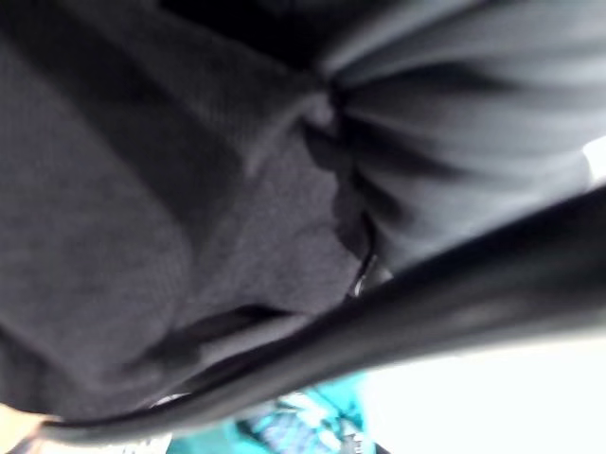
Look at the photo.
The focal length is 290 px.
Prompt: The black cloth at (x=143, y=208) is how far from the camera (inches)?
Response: 2.5 inches.

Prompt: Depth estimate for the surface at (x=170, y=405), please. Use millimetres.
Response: 78 millimetres.

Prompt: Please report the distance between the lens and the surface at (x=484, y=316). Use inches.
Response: 1.6 inches.

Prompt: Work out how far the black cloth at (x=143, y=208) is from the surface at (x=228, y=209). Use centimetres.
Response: 1.8 centimetres.

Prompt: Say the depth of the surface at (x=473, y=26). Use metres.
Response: 0.050 metres.

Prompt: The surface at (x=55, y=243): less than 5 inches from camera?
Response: Yes.

